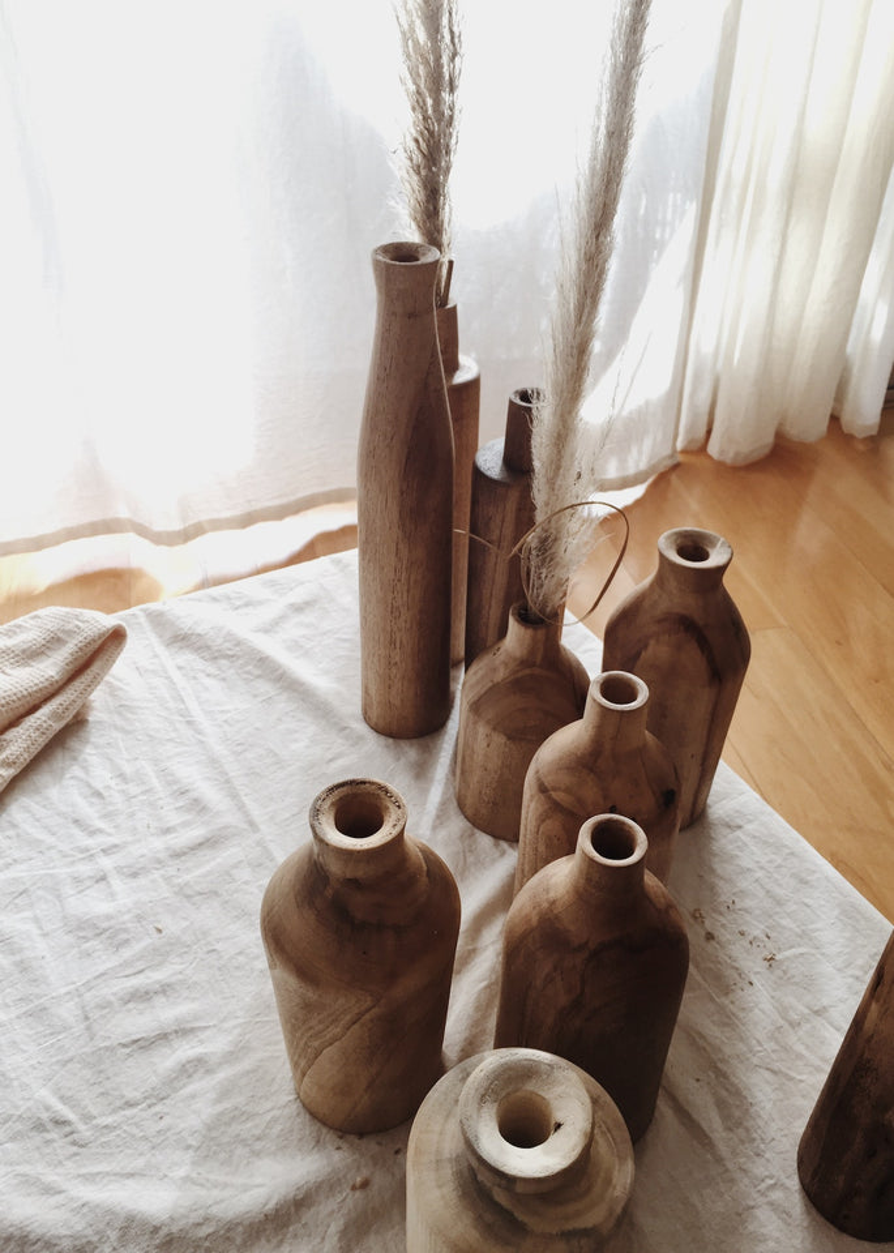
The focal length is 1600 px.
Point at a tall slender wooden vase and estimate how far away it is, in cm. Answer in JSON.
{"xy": [405, 505], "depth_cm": 108.6}
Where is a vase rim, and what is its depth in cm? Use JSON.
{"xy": [358, 813], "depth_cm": 87.2}
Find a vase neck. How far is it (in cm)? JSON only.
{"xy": [611, 863], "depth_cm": 82.8}
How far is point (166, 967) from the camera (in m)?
1.01
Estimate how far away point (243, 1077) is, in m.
0.95
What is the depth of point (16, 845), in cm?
108.2
